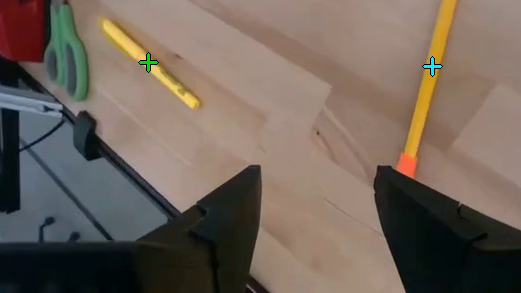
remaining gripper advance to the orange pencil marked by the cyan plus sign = 72 mm
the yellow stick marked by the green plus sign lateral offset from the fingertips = left by 139 mm
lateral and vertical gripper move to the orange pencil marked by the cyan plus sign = right by 66 mm / up by 27 mm
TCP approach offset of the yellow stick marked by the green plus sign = 179 mm
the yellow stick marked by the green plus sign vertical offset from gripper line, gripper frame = up by 12 mm
